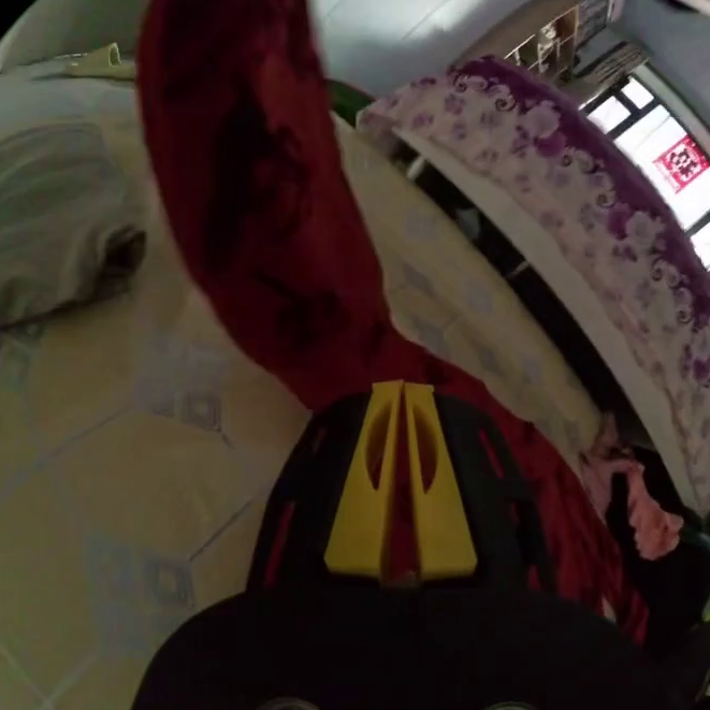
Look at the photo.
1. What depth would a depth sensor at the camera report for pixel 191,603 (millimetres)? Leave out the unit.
135
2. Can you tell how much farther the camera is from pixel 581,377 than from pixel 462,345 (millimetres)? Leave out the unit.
139
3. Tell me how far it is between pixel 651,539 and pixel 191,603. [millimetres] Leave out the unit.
947
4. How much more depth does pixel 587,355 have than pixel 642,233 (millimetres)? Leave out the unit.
197
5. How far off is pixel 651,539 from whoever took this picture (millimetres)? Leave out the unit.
420
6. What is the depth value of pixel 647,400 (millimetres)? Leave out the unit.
518
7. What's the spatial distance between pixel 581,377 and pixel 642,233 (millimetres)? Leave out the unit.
418
